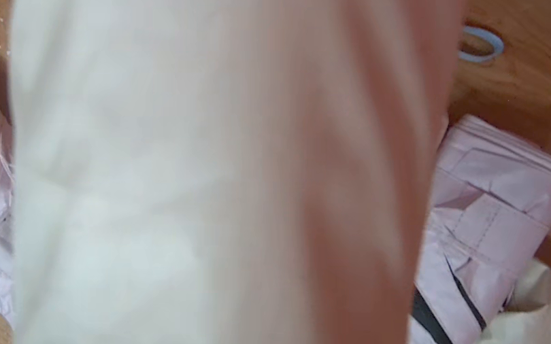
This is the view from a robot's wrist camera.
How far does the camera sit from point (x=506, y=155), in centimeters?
26.2 cm
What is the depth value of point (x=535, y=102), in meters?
0.306 m
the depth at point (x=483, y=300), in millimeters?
269 mm
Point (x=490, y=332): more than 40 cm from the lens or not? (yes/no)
no
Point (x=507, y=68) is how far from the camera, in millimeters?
304 mm
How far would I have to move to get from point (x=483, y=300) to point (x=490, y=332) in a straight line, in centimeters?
2.6 cm
